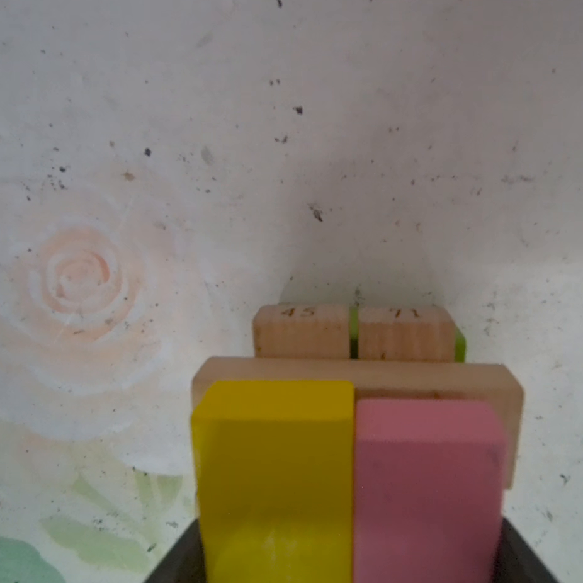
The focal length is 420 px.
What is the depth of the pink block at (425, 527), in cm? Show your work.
True size ≈ 2.9 cm
Edge pixels: (355, 527), (501, 528)
Size in pixels = √((501 - 355)² + (528 - 527)²) = 146 px
Distance = focal length × true size / size in pixels = 420 × 2.9 / 146 = 8.3 cm
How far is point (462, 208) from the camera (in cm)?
14.2
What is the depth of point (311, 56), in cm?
13.2
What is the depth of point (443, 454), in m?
0.080
